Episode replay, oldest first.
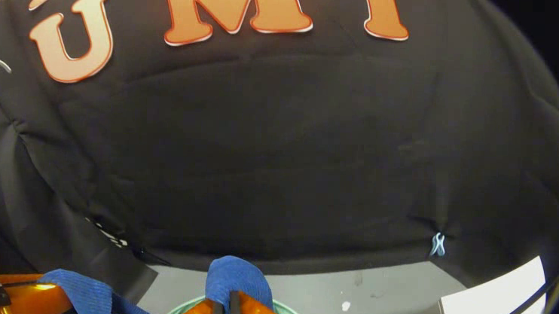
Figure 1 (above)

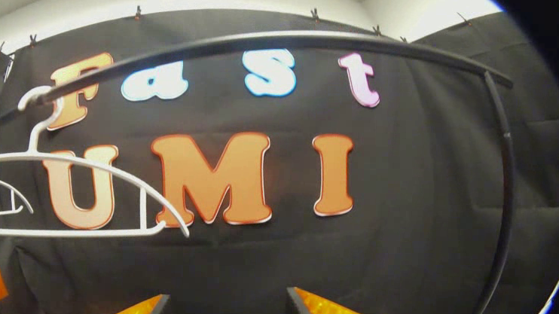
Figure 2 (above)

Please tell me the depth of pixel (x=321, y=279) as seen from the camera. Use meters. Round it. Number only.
0.79
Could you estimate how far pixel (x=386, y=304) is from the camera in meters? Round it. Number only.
0.86
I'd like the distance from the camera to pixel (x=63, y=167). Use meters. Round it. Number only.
0.56
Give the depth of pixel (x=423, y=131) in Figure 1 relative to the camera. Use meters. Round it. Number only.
0.75
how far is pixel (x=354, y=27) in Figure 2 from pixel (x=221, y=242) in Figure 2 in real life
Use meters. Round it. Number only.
1.40
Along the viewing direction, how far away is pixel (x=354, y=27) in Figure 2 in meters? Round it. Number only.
1.15
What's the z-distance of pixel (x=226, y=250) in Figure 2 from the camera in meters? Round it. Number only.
0.70
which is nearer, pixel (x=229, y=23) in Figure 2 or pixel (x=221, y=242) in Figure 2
pixel (x=221, y=242) in Figure 2
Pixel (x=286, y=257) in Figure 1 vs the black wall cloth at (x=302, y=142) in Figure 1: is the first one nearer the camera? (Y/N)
N
